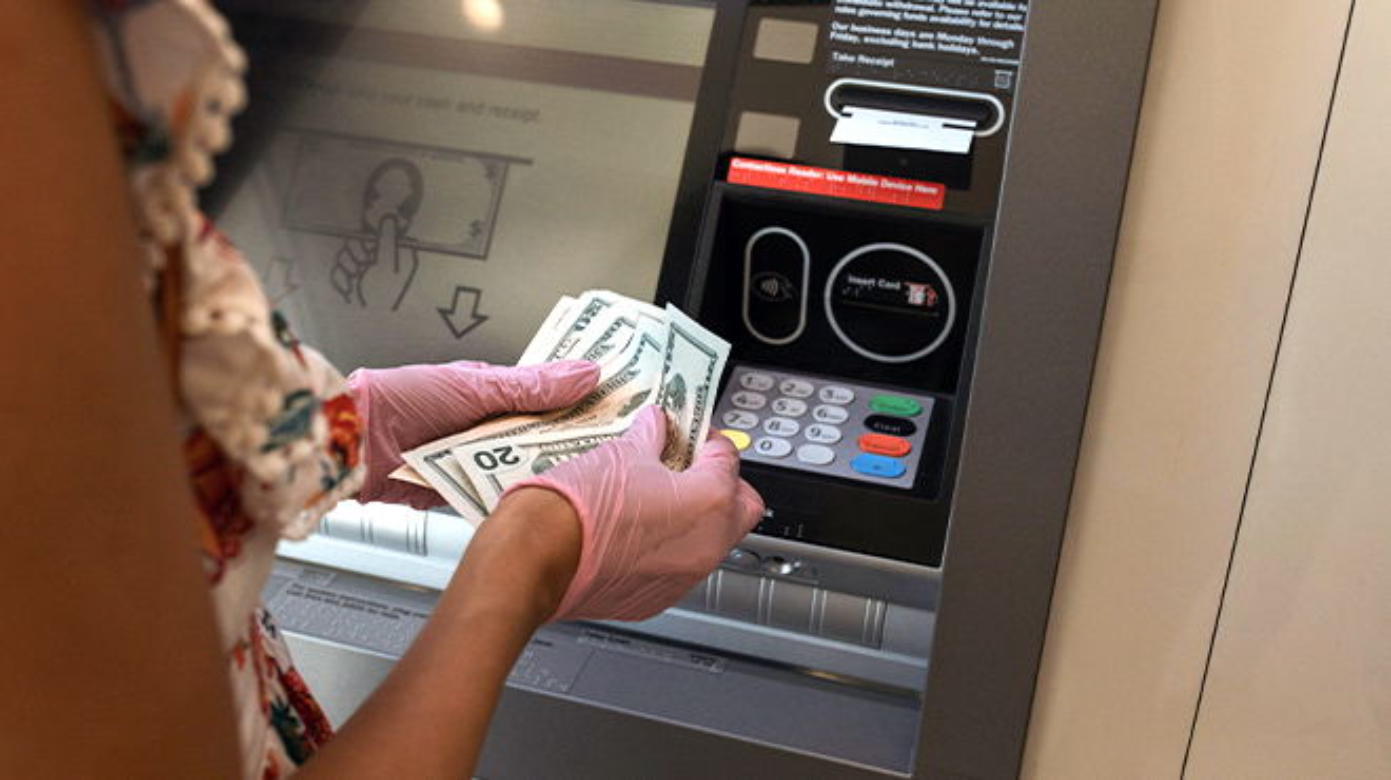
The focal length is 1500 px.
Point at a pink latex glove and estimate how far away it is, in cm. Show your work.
Location: (648, 521)
Endpoints: (551, 618), (734, 450)
Apparent size = sqrt((734 - 551)^2 + (618 - 450)^2) = 248 px
Actual size: about 10.6 cm
Distance from the camera = focal length * actual size / apparent size = 1500 * 10.6 / 248 = 64.1 cm
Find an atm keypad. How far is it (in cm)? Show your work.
Location: (825, 424)
Endpoints: (717, 403), (922, 443)
Apparent size = sqrt((922 - 717)^2 + (443 - 403)^2) = 209 px
Actual size: about 10.3 cm
Distance from the camera = focal length * actual size / apparent size = 1500 * 10.3 / 209 = 73.9 cm
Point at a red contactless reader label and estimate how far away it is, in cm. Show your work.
Location: (837, 184)
Endpoints: (730, 169), (943, 197)
Apparent size = sqrt((943 - 730)^2 + (197 - 169)^2) = 215 px
Actual size: about 10.8 cm
Distance from the camera = focal length * actual size / apparent size = 1500 * 10.8 / 215 = 75.3 cm
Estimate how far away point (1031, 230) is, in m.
0.624
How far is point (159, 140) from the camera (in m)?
0.394
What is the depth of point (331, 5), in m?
0.882
